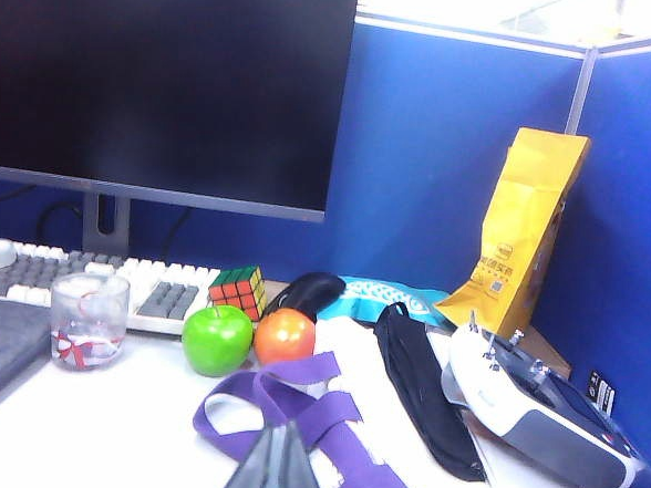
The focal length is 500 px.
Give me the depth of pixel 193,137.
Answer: That's 24.6 inches.
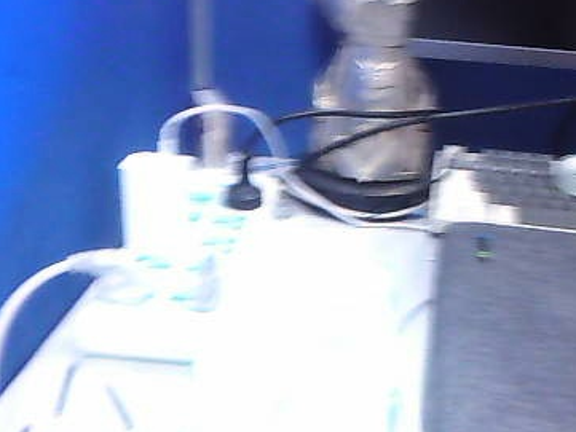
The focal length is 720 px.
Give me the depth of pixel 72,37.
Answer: That's 20.2 inches.
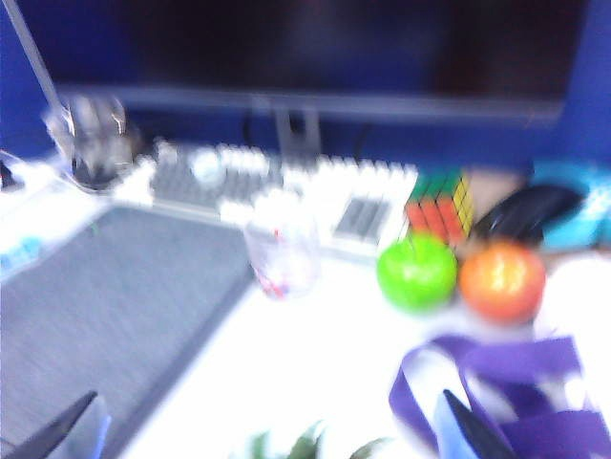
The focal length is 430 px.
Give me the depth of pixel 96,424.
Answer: That's 3.6 inches.
